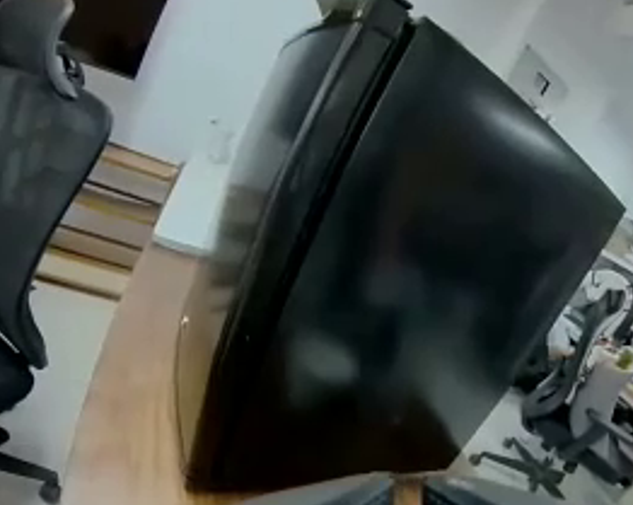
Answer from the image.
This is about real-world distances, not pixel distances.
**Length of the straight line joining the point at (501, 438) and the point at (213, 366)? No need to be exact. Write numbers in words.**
two thousand one hundred ninety-two millimetres

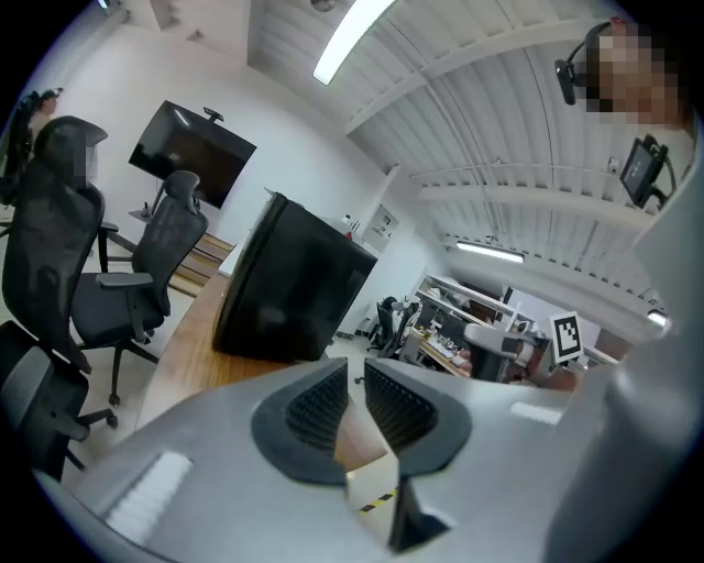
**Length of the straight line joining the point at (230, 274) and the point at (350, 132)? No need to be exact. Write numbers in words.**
two thousand two hundred seventy-nine millimetres

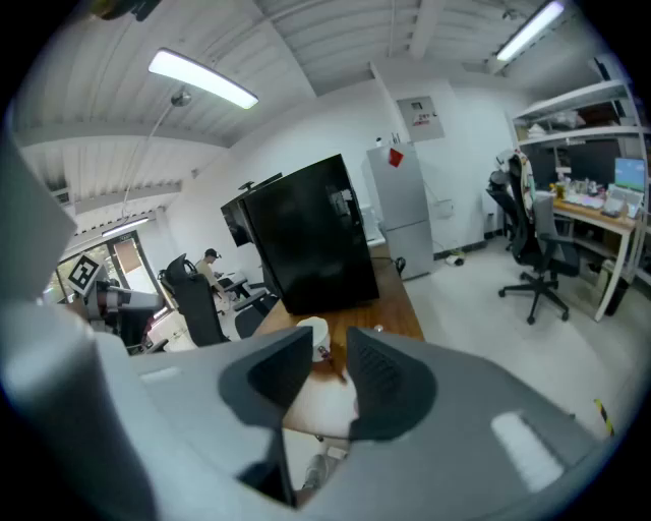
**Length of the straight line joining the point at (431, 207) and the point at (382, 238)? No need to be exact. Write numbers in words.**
one thousand one hundred seventy-one millimetres

